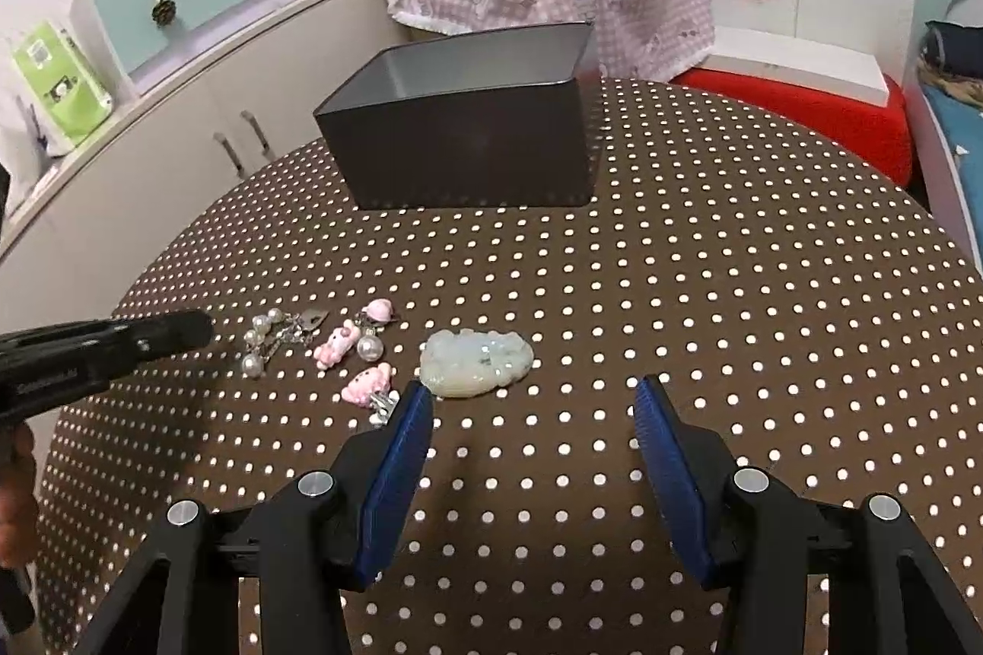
Q: Which would need a bigger patch of clear table to be put down, the open dark box located at (467, 161) or the pale green jade pendant?
A: the open dark box
Q: Would the claim that the open dark box located at (467, 161) is smaller than the pale green jade pendant be incorrect for the real objects?
A: yes
